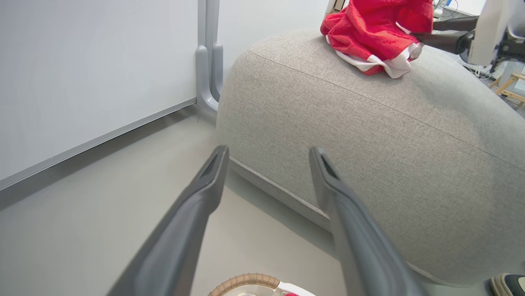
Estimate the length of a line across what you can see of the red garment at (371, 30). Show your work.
True size ≈ 16.8 cm
Endpoints: (320, 30), (431, 30)
Size in the image = 431 - 320 = 111 px
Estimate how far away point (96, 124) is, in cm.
41.8
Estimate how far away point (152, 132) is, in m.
0.586
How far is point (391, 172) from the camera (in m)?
0.268
